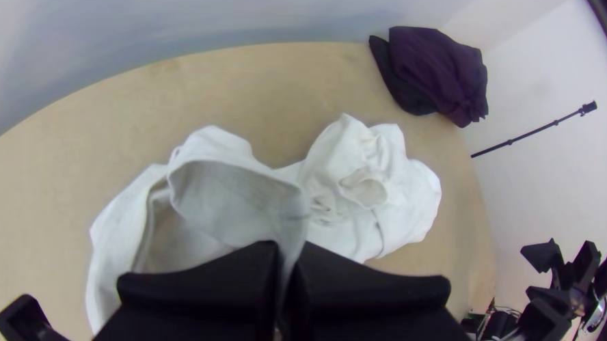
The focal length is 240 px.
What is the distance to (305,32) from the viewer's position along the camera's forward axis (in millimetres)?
505

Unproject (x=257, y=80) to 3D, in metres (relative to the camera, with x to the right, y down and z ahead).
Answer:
(-0.059, -0.119, 0.292)

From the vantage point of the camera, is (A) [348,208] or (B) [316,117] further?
(B) [316,117]

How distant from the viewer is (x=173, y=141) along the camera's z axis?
22.6cm

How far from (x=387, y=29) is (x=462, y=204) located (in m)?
0.543

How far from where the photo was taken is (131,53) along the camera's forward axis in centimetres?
30.6

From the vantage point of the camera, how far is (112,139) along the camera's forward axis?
0.637 ft

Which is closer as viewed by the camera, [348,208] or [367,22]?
[348,208]

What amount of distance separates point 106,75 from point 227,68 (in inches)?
11.00

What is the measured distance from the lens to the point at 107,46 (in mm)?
254

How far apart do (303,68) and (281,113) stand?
9.5cm

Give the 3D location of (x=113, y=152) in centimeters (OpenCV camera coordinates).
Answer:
(-20.2, -2.2, 19.2)

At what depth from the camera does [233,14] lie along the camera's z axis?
35.7cm

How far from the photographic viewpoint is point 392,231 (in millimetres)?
244

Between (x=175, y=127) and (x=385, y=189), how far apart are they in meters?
0.237

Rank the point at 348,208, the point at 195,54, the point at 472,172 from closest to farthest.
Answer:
the point at 348,208 → the point at 195,54 → the point at 472,172

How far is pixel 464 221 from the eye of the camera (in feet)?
1.418

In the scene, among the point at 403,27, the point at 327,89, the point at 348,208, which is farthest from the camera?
the point at 403,27

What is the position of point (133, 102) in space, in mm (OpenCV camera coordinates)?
(-195, -82, 214)

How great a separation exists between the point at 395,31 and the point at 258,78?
1.109 feet

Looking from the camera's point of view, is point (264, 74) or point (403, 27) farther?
point (403, 27)

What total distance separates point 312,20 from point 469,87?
38.0cm

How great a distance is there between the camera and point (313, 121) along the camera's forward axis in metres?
0.312
